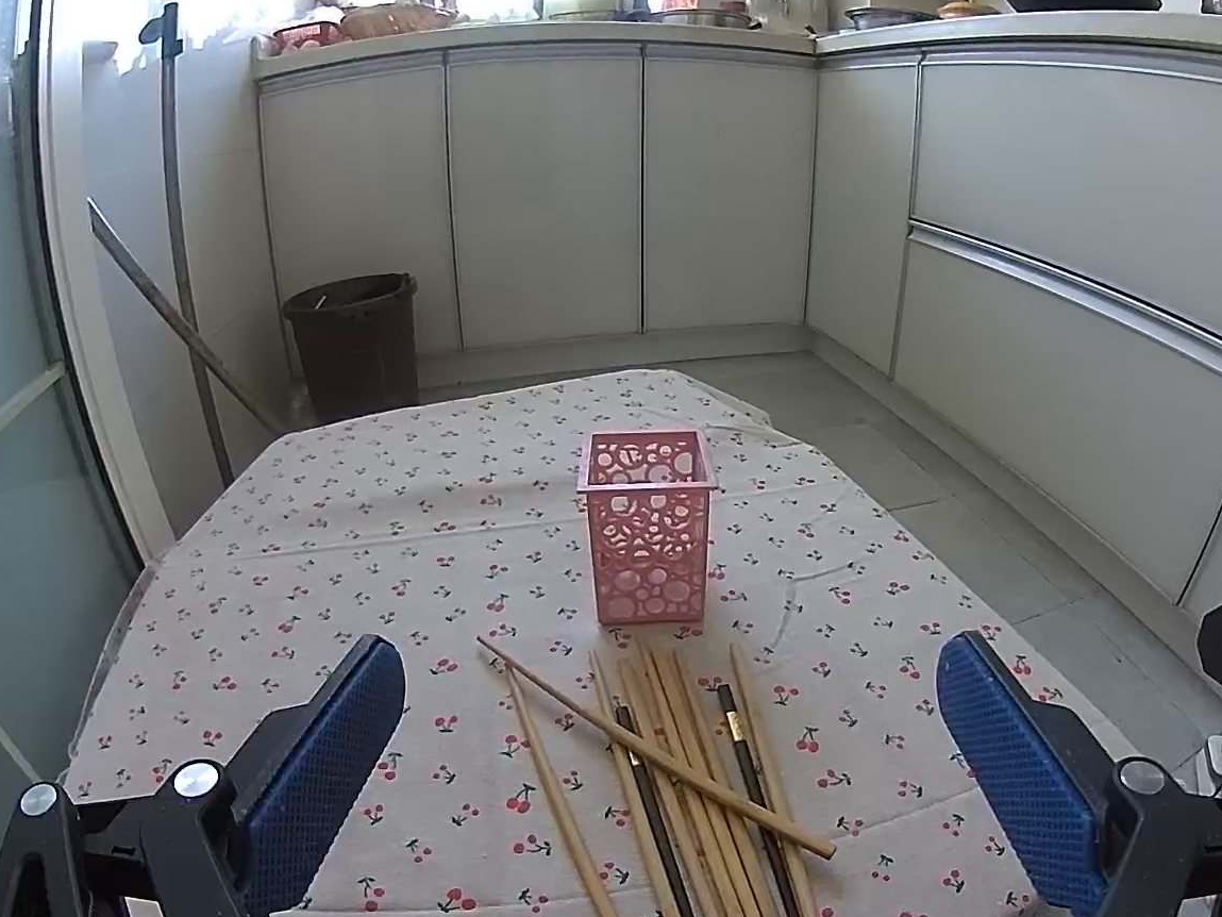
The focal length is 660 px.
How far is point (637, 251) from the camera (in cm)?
138.8
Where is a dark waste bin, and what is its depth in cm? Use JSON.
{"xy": [353, 345], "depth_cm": 102.7}
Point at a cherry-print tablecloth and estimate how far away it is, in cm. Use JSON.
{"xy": [378, 573], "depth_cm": 44.4}
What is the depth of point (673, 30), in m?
1.158
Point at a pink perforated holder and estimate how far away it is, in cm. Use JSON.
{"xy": [646, 526], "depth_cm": 37.6}
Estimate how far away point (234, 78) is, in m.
0.862
